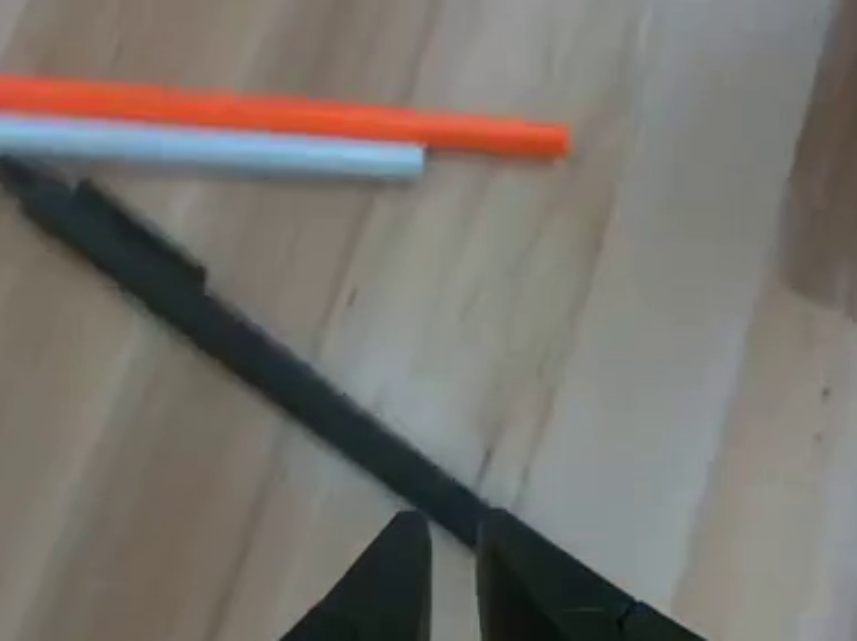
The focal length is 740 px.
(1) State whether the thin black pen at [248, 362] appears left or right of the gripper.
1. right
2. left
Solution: 2
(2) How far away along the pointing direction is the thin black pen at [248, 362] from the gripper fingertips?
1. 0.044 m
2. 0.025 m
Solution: 1
